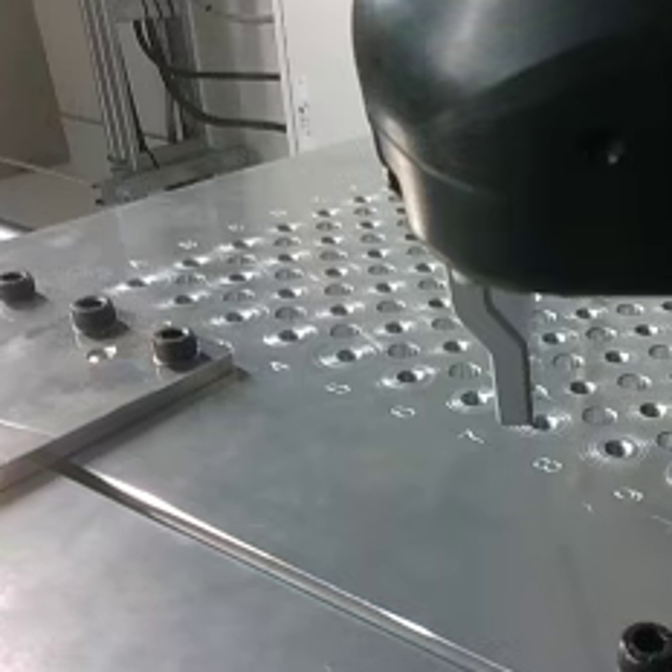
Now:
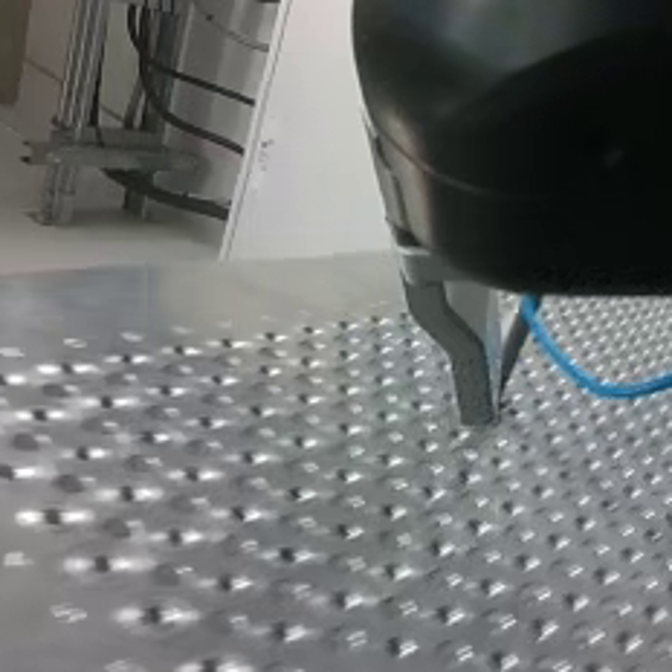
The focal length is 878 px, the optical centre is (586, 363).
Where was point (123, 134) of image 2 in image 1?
[171, 150]
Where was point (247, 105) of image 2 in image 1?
[274, 81]
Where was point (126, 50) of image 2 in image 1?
[146, 67]
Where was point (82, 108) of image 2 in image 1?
[129, 137]
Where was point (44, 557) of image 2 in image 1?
[288, 357]
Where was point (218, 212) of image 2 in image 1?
hidden
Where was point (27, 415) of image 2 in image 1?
[222, 276]
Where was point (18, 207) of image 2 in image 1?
hidden
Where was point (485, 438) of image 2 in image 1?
hidden
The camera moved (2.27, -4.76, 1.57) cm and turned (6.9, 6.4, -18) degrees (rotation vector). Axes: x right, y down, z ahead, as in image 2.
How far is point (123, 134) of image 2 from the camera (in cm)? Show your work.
Same point in image 1: (171, 150)
Lens distortion: small
Without the rotation = (171, 150) rotated by (-6.9, -6.4, 18) degrees = (135, 114)
Disparity in y = 114 - 134 = -20 px
Pixels from centre = 114 - 363 = -249 px
Depth = (focal length * move down - pixels from centre * move ahead) / disparity = (878 * (-4.76) - (-249) * 1.57) / (-20) = (-4179.28 - (-390.93)) / (-20) = -3788.35 / (-20) = 189.4 cm
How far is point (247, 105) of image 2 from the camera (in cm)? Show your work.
Same point in image 1: (274, 81)
Lens distortion: small
Without the rotation = (274, 81) rotated by (-6.9, -6.4, 18) degrees = (263, 86)
Disparity in y = 86 - 105 = -19 px
Pixels from centre = 86 - 363 = -277 px
Depth = (focal length * move down - pixels from centre * move ahead) / disparity = (878 * (-4.76) - (-277) * 1.57) / (-19) = (-4179.28 - (-434.89)) / (-19) = -3744.39 / (-19) = 197.1 cm
